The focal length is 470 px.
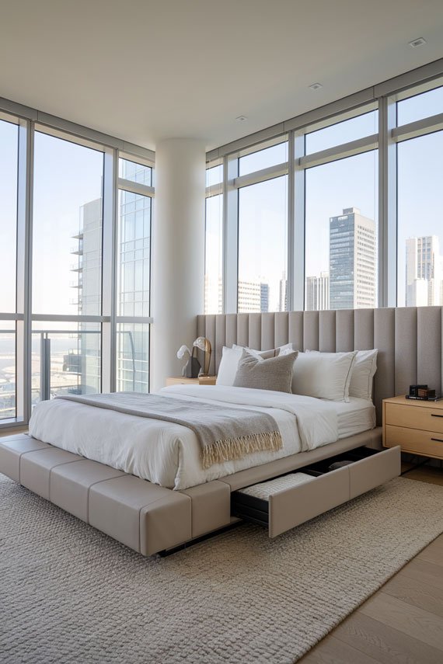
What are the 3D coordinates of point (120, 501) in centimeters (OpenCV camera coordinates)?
(-46, 77, 217)

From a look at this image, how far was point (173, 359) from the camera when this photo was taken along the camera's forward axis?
5.72 metres

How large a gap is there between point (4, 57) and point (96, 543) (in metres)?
3.99

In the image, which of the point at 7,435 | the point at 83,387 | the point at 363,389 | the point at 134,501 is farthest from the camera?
the point at 83,387

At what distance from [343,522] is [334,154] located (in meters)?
3.70

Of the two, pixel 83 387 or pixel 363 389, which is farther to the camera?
pixel 83 387

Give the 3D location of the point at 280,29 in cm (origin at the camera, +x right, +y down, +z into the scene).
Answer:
(46, -236, 369)

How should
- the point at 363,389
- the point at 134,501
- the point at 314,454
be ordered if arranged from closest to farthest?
1. the point at 134,501
2. the point at 314,454
3. the point at 363,389

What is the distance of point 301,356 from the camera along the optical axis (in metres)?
4.19

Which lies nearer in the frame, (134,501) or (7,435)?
(134,501)

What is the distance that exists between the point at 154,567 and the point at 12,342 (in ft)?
11.6

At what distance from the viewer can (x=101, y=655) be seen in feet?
5.12

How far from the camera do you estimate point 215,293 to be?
237 inches

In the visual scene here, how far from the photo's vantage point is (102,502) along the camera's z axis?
2.26m

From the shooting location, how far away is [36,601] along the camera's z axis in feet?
6.15

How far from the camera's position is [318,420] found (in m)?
3.25

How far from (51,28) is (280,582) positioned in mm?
4118

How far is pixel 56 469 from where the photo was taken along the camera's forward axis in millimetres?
2652

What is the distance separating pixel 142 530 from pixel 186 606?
0.35 m

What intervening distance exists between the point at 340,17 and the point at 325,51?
428mm

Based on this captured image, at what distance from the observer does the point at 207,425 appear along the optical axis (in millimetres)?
2570

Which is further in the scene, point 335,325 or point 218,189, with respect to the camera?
point 218,189

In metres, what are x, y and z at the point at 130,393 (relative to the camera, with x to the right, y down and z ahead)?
(-0.74, 0.50, 3.86)
